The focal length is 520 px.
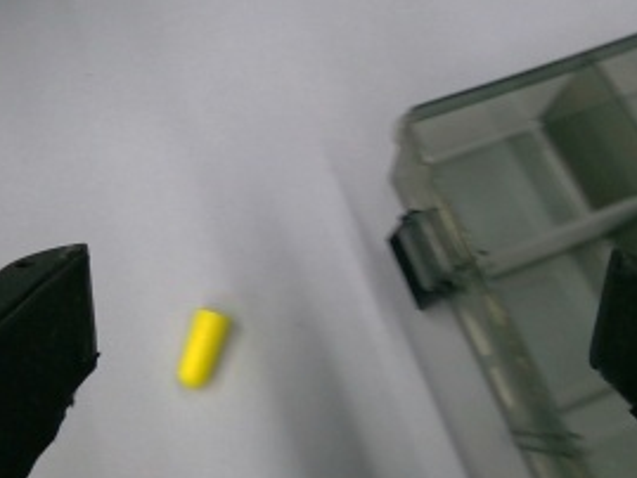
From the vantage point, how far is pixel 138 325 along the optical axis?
174 mm

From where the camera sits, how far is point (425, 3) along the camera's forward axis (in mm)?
219

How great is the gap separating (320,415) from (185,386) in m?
0.045

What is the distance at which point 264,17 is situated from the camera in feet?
0.708

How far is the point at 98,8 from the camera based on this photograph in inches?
8.53

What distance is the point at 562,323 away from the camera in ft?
0.578

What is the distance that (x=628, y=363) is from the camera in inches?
3.29

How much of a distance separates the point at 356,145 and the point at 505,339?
0.093 m

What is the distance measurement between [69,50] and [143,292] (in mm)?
112

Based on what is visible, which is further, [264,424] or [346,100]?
[346,100]

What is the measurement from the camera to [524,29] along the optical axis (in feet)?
0.706

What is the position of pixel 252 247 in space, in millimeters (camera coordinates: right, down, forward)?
(-24, 3, 183)

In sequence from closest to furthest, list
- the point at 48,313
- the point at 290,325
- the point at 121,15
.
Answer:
the point at 48,313 < the point at 290,325 < the point at 121,15

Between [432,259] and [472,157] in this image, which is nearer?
[432,259]

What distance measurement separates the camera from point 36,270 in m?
0.074

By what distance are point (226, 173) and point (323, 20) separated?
0.081 metres

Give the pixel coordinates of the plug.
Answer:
(204, 349)

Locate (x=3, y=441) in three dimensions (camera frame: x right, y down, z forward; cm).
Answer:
(-3.9, 2.5, 6.1)
